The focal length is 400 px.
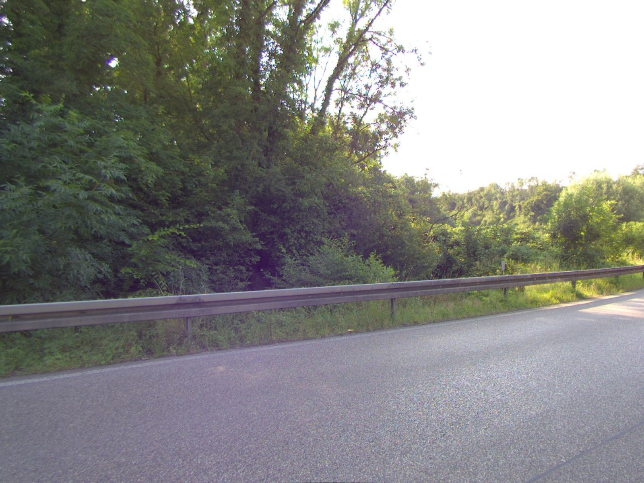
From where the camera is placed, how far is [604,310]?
9006 millimetres

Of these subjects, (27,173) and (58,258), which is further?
(27,173)

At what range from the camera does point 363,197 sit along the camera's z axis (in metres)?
17.1

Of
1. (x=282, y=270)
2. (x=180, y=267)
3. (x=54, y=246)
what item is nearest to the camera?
(x=54, y=246)

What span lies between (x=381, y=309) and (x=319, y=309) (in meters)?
1.26

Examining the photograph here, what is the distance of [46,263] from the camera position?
19.4ft

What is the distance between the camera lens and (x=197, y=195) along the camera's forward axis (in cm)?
1276

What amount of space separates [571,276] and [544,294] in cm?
224

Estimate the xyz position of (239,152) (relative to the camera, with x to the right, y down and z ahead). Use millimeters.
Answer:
(-2898, -3042, 14160)

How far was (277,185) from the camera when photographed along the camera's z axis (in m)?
13.6

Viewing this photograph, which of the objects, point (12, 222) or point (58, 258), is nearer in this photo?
point (58, 258)

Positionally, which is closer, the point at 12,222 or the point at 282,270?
the point at 12,222

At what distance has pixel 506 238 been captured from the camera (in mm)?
22956

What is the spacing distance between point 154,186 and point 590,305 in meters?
12.5

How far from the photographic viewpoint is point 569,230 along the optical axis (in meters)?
18.2

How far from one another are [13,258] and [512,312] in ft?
29.6

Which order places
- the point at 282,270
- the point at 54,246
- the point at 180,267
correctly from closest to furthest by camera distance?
the point at 54,246 → the point at 180,267 → the point at 282,270

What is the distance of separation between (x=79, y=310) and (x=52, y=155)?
12.2ft

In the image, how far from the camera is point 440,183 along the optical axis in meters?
24.4

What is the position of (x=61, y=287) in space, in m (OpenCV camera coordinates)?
(-4.34, 0.74, 6.74)

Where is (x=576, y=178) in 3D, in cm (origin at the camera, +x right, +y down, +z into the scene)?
(2991, -716, 4572)

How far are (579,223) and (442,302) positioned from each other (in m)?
12.7

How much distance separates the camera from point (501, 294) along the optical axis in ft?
33.1
